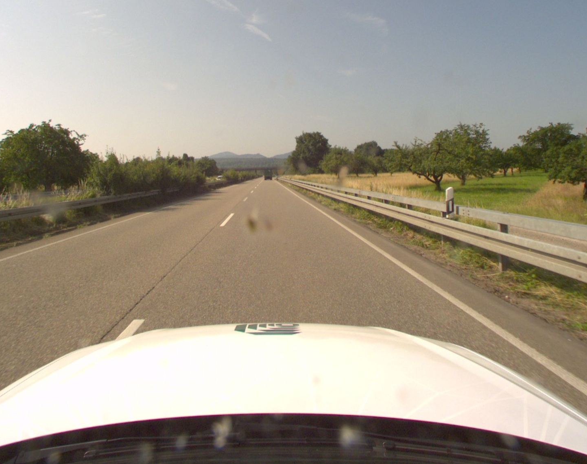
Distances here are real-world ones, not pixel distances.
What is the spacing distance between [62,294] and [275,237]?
5.45 m

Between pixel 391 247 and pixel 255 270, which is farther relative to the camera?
pixel 391 247

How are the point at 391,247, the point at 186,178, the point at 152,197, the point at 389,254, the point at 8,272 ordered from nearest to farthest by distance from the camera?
1. the point at 8,272
2. the point at 389,254
3. the point at 391,247
4. the point at 152,197
5. the point at 186,178

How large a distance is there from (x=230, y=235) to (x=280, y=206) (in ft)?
29.0

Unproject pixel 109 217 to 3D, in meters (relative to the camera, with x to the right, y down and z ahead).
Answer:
(-7.44, -0.56, 15.38)

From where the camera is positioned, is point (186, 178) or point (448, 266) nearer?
point (448, 266)

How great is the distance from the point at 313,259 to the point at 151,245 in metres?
3.82

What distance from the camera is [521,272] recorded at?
5.70 meters

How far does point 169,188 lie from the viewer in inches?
1036

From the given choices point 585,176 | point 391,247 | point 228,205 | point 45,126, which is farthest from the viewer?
point 45,126

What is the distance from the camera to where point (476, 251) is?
22.8 feet

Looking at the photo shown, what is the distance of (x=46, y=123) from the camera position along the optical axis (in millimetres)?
48074

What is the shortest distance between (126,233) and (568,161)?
90.5 feet

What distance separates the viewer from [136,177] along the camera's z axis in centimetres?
1984

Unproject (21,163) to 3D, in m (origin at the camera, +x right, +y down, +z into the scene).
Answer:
(-32.97, -8.06, 44.52)

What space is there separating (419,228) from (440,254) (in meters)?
2.52

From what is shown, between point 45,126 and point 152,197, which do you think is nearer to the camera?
point 152,197

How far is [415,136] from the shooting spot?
4151 cm

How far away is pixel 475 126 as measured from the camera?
78493 millimetres

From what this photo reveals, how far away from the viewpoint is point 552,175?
27.6 m

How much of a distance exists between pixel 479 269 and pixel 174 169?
73.7ft

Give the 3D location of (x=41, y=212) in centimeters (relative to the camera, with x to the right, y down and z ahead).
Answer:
(-771, -58, 1146)

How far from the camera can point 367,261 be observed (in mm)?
7110
